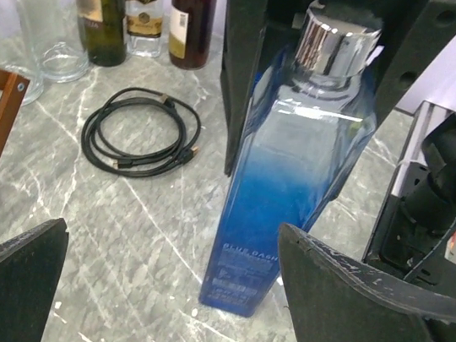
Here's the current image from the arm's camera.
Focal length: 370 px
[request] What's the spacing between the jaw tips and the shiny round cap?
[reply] About 4.5 inches
